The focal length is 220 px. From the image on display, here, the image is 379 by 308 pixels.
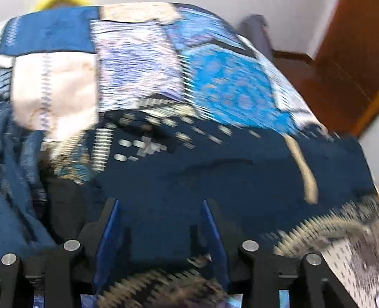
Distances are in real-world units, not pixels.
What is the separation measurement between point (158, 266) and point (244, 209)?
8.8 centimetres

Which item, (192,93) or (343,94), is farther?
(343,94)

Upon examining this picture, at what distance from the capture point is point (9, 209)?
0.120m

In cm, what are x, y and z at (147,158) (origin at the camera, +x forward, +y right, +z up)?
(22.9, -4.5, -0.5)

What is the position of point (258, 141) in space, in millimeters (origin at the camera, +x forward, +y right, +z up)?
(245, 80, 14)

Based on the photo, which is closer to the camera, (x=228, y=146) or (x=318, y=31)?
(x=228, y=146)

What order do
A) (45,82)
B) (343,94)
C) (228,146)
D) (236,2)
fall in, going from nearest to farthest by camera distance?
(228,146)
(45,82)
(236,2)
(343,94)

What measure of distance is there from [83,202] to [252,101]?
35.9 centimetres

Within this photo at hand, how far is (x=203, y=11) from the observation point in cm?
55.2

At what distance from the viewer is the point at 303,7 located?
1.320 m

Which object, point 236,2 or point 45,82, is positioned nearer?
point 45,82

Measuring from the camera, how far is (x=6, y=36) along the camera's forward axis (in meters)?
0.266

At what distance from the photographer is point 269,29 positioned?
4.756 ft

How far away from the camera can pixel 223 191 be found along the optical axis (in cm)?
19.7

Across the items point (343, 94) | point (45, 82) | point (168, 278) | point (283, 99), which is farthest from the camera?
point (343, 94)

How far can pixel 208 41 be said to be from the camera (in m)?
0.417

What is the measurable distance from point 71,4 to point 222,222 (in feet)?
4.072

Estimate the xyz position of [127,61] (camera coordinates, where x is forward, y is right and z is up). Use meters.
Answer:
(0.403, -0.122, 0.186)

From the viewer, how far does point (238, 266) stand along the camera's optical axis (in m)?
0.077

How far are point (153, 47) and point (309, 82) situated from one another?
1.663 metres

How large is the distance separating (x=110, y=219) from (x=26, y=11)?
4.219 ft

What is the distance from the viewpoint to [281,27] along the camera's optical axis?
4.786 ft

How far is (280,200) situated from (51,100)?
1.178ft
